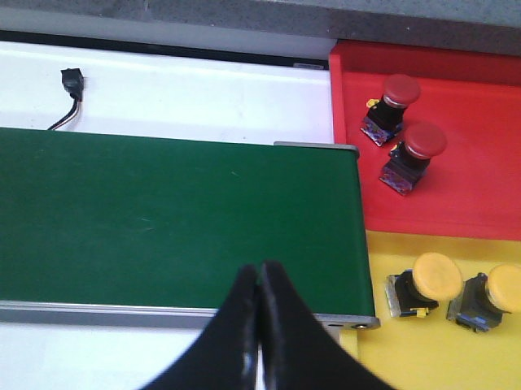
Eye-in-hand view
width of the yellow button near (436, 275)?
0.036m.
